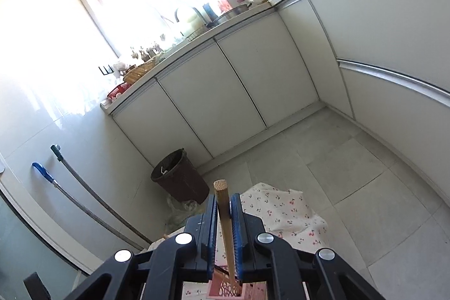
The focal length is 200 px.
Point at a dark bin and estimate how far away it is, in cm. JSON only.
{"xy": [174, 173], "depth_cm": 102.4}
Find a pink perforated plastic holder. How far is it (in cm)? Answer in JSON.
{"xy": [220, 290], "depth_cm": 31.2}
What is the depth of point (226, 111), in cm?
116.8
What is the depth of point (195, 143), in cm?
125.9
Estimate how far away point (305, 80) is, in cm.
108.5
